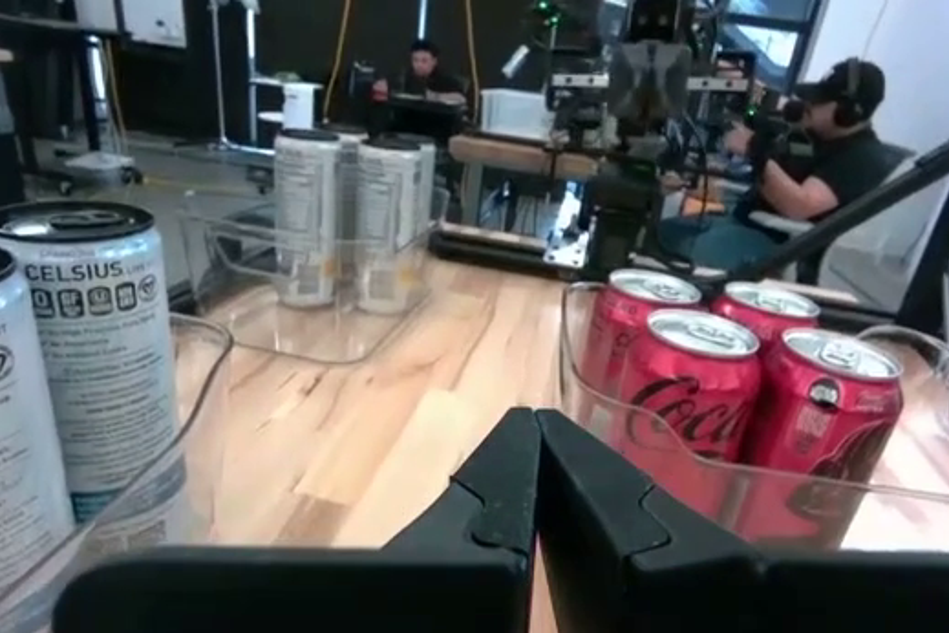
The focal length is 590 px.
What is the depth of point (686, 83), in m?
0.52
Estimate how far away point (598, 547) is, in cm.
6.6
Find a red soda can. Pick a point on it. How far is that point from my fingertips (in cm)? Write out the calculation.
Where the fingertips would meet: at (536, 438), depth ≈ 11.0 cm
Red soda can: at (692, 364), depth ≈ 27.4 cm
Forward = object depth − fingertip depth = 27.4 − 11.0 = 16.4 cm
Right of the fingertips ≈ 8.8 cm
Down from the fingertips ≈ -0.5 cm
Distance = √(forward² + right² + down²) = √(16.4² + 8.8² + (-0.5)²) = 18.6 cm
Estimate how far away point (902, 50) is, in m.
2.96
